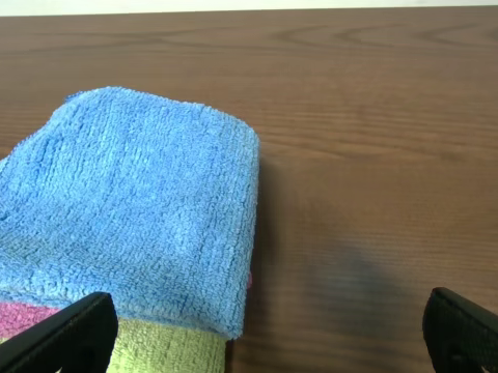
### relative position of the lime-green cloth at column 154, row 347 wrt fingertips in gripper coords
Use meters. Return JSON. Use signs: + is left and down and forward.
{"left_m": 0.060, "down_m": 0.088, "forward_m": 0.055}

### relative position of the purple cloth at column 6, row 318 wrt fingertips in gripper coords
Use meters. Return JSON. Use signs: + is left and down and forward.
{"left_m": 0.125, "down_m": 0.057, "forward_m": 0.047}

